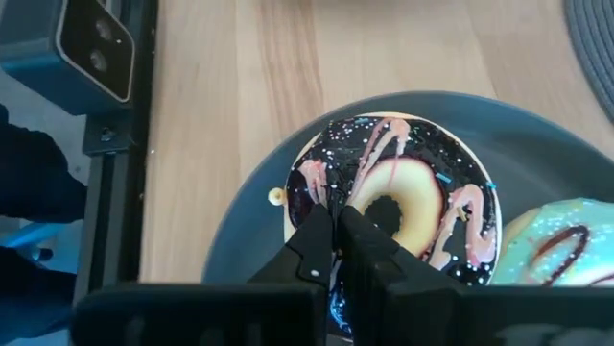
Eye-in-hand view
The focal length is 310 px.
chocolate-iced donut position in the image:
(398, 211)
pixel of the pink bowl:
Not in this picture.
